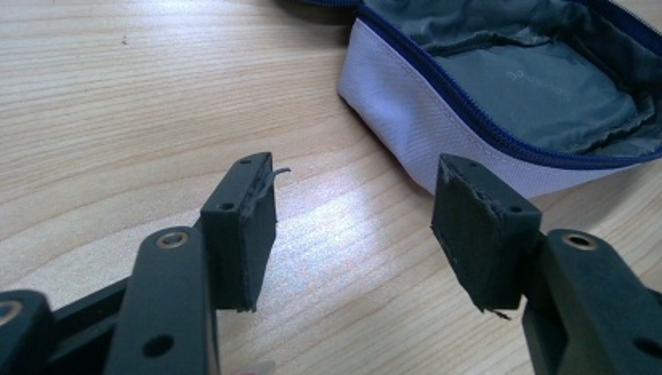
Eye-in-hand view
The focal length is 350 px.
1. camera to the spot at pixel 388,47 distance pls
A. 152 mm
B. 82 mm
A.
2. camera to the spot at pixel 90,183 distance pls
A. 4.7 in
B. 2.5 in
A.
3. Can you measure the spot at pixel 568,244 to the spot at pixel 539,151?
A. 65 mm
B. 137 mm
A.
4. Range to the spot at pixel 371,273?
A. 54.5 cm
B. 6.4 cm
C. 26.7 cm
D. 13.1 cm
D.
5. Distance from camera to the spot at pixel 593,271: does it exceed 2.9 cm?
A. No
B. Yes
B.
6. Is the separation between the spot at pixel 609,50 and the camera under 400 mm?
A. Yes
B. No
A.
